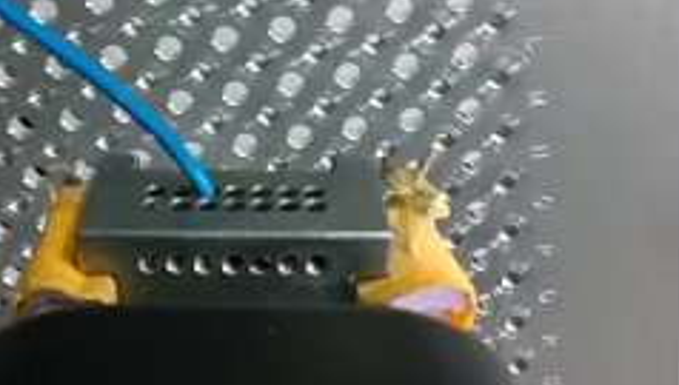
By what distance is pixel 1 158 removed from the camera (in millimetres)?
305

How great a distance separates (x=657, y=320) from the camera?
34.8 centimetres

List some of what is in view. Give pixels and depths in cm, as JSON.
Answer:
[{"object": "connector", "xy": [229, 203], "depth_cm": 12.3}]

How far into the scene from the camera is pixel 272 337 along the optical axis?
0.09m

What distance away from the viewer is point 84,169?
1.009ft

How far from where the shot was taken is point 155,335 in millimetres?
83

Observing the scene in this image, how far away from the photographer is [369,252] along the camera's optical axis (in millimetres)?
121

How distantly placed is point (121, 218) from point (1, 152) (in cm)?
20.8

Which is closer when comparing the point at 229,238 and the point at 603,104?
the point at 229,238

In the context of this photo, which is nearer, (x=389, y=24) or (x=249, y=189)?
(x=249, y=189)

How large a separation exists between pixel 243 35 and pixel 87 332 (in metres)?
0.22

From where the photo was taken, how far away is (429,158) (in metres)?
0.31

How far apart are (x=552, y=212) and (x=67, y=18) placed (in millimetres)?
187

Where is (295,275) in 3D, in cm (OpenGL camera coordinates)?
(-0.6, -1.2, -12.1)

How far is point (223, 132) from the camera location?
0.999 feet

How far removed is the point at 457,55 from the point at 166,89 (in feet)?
0.33

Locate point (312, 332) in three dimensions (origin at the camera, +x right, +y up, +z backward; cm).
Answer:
(-0.3, -1.4, -8.5)

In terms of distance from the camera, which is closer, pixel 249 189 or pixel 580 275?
pixel 249 189
